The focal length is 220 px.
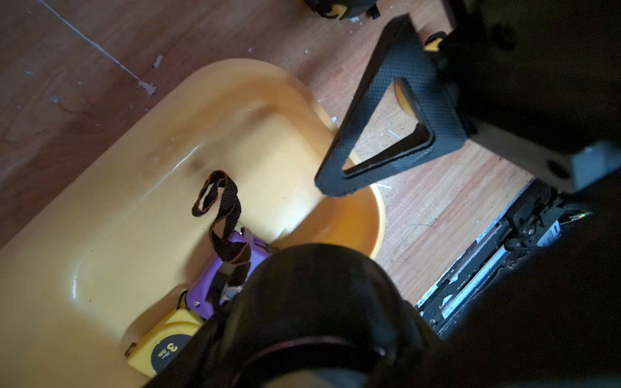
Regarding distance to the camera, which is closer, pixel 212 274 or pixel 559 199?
pixel 212 274

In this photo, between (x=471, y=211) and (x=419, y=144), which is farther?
(x=471, y=211)

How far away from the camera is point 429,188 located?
25.3cm

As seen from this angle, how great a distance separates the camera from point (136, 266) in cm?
18.2

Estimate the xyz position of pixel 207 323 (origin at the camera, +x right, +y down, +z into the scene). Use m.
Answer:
(-0.037, 0.044, 0.076)

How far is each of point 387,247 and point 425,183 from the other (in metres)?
0.082

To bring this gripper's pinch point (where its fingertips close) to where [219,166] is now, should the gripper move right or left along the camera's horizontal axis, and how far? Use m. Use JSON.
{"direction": "left", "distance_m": 0.080}

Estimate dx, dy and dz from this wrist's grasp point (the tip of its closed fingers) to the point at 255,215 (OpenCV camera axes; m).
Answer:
(-0.053, -0.028, 0.106)

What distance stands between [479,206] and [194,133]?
33.4 cm

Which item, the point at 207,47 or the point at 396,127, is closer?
the point at 207,47

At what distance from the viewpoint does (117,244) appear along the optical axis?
0.176 meters

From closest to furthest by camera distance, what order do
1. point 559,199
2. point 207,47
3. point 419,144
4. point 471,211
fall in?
point 419,144 < point 207,47 < point 471,211 < point 559,199

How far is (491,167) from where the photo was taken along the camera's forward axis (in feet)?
0.899

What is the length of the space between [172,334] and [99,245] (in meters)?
0.088

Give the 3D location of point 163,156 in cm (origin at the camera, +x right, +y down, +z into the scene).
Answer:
(-11.7, -2.4, 17.2)

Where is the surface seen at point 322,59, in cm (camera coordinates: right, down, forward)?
(1.0, -10.8, 19.3)

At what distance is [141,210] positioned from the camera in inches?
6.94

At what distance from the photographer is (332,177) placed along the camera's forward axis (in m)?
0.116

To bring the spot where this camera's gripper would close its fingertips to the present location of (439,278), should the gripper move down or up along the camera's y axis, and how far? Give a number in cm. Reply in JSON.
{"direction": "down", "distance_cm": 5.8}

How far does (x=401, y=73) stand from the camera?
0.094 metres

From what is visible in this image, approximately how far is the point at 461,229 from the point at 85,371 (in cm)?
37.9

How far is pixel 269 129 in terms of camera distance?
19.1cm

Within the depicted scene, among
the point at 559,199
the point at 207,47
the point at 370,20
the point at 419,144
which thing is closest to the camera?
the point at 419,144

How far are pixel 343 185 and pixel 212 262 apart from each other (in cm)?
12.9

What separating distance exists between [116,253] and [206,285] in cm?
7.8

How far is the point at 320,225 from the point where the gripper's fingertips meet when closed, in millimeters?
127

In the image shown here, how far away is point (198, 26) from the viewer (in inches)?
6.49
